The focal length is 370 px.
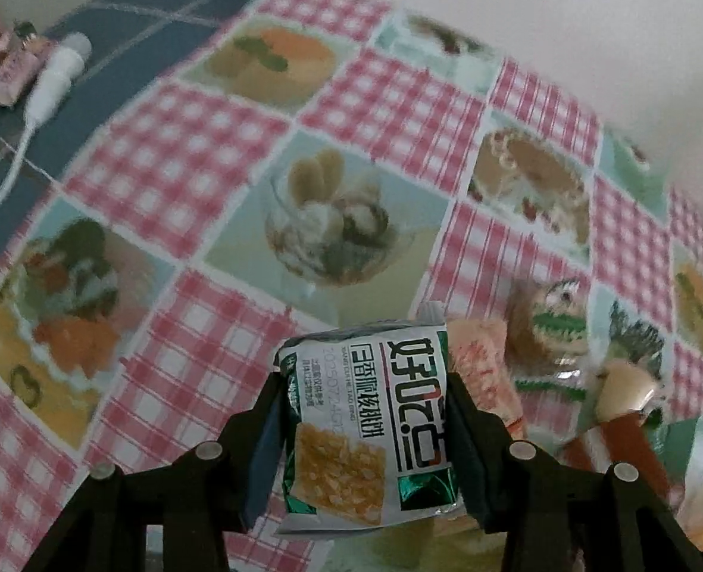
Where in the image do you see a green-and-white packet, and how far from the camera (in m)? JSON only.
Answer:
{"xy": [369, 428], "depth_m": 0.102}

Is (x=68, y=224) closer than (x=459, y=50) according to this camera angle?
Yes

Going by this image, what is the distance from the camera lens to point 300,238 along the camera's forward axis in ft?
0.667

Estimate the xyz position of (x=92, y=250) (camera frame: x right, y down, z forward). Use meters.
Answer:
(-0.152, -0.021, 0.175)

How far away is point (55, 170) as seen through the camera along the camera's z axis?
7.44 inches

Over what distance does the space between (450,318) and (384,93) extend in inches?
7.40

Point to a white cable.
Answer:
[50, 82]

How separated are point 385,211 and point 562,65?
30.5cm

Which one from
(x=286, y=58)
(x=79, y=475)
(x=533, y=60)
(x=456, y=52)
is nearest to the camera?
(x=79, y=475)

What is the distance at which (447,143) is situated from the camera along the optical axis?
0.848 ft

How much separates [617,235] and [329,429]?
306 mm

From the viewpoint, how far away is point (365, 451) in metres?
0.099

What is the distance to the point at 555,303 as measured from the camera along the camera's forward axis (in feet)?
0.640

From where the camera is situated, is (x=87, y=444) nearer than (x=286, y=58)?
Yes

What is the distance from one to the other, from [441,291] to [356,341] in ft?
0.351

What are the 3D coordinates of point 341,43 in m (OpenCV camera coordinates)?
(-0.010, -0.219, 0.279)

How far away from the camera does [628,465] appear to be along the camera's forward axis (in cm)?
6.1

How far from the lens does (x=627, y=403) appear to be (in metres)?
0.171

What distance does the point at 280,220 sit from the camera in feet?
0.674
